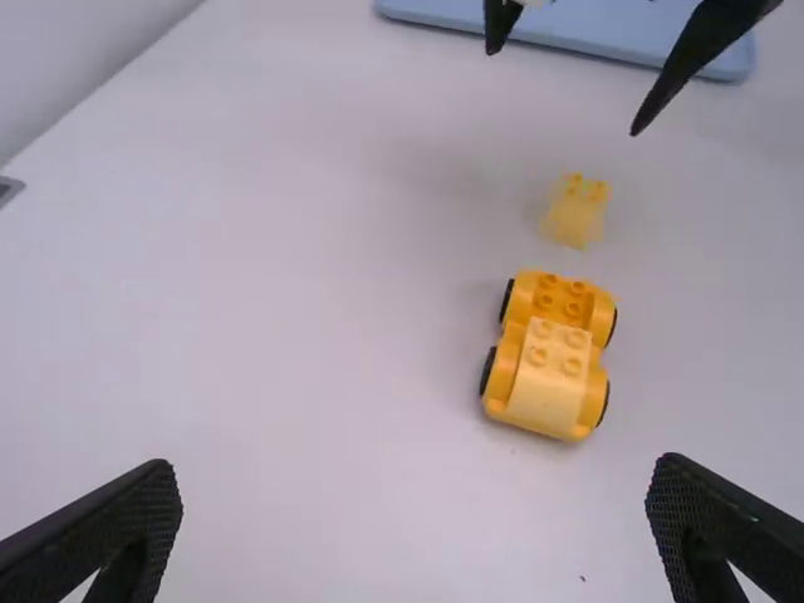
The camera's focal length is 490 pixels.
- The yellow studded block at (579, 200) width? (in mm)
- roughly 37 millimetres
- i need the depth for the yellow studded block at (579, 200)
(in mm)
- 325 millimetres, roughly.
